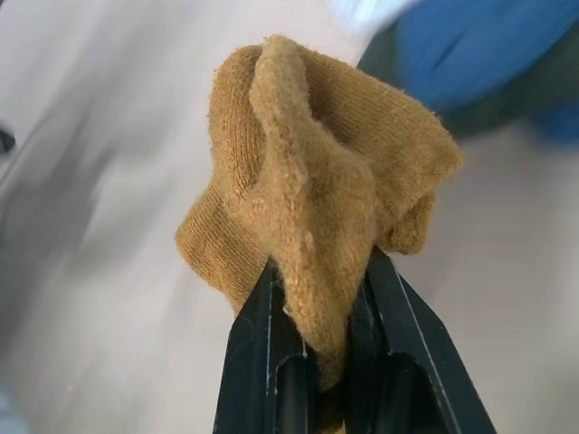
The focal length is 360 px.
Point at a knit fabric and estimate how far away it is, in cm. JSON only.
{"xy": [330, 162], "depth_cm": 6.6}
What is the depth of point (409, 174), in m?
0.08
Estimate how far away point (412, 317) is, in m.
0.06
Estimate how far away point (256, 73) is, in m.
0.07
